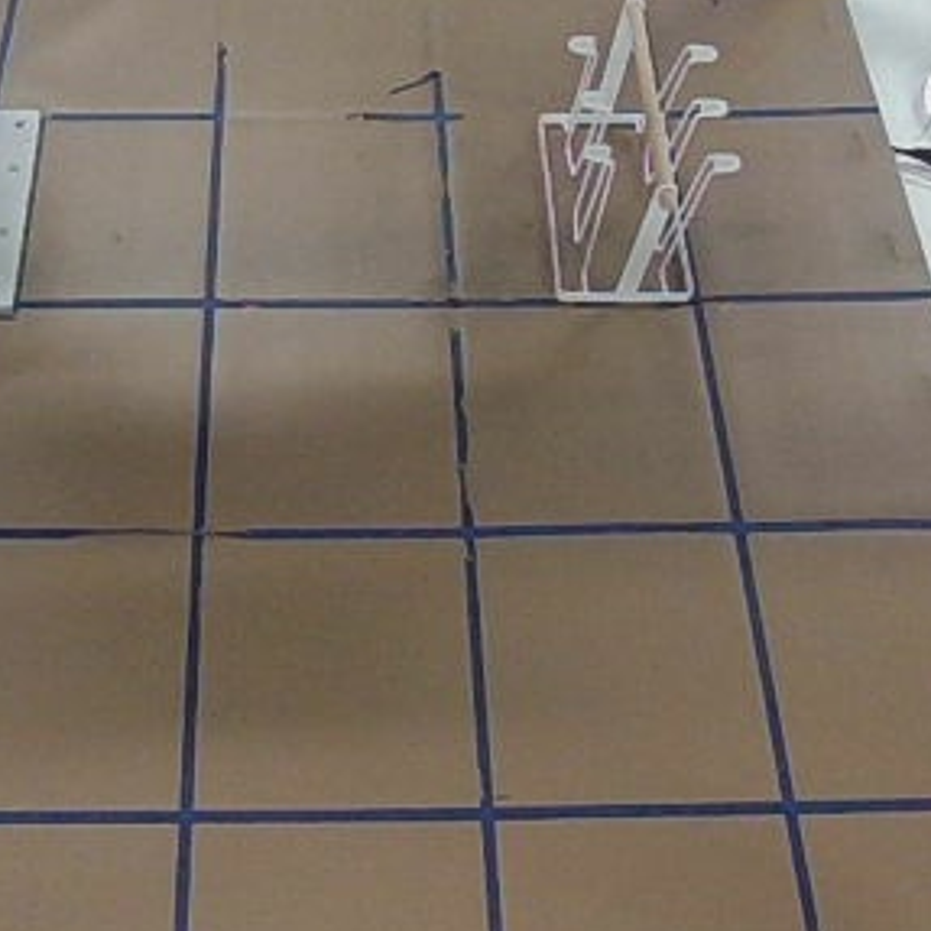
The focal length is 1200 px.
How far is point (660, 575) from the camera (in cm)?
103.8
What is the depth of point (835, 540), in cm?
105.1
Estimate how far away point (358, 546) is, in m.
1.06
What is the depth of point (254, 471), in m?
1.09
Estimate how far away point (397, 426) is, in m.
1.11
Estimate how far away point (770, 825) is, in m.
0.94
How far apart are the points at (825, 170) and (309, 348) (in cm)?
58.0
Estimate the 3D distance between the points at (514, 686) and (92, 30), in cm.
84.9
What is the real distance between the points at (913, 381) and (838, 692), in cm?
32.0
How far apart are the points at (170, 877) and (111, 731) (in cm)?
12.3
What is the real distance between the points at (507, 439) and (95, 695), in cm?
42.9
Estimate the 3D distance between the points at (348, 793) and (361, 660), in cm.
10.7
